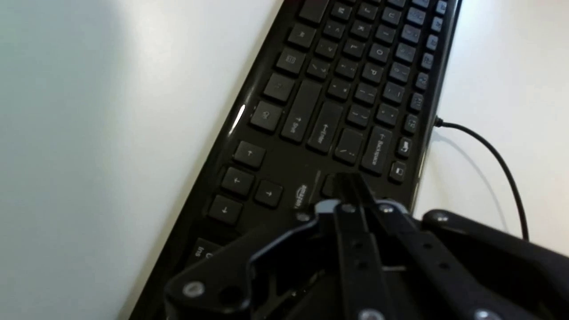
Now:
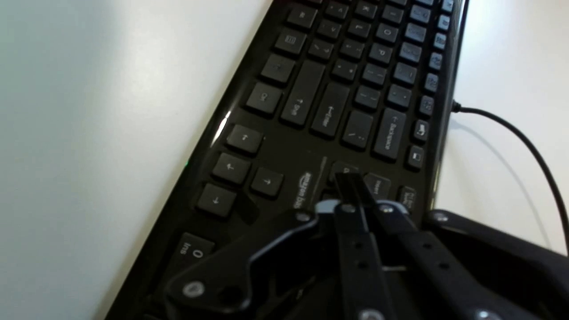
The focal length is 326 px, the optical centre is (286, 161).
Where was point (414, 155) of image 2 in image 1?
[397, 170]
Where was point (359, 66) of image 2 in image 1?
[352, 85]
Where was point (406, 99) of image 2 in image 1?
[393, 118]
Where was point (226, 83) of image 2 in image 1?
[231, 98]
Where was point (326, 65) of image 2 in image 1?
[323, 84]
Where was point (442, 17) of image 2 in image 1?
[430, 36]
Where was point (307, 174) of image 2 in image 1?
[303, 186]
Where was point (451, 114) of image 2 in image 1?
[434, 128]
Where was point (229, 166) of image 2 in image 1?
[236, 180]
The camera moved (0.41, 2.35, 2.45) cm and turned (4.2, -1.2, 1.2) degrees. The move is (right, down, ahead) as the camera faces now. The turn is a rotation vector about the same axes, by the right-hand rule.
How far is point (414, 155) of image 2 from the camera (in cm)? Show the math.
Match in image 1: (397, 170)
Lens distortion: small
Without the rotation = (397, 170) rotated by (-4.2, 1.2, -1.2) degrees = (406, 192)
Disparity in y = 192 − 155 = 37 px
Pixels from centre = 192 − 161 = 31 px
Depth = (focal length × move down − pixels from centre × move ahead) ÷ disparity = (326 × 2.35 − 31 × 2.45) ÷ 37 = (766.1 − 75.95) ÷ 37 = 690.15 ÷ 37 = 18.7 cm
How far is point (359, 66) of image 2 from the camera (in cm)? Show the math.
Match in image 1: (352, 85)
Lens distortion: small
Without the rotation = (352, 85) rotated by (-4.2, 1.2, -1.2) degrees = (357, 108)
Disparity in y = 108 − 66 = 42 px
Pixels from centre = 108 − 161 = -53 px
Depth = (focal length × move down − pixels from centre × move ahead) ÷ disparity = (326 × 2.35 − (-53) × 2.45) ÷ 42 = (766.1 − (-129.85)) ÷ 42 = 895.95 ÷ 42 = 21.3 cm
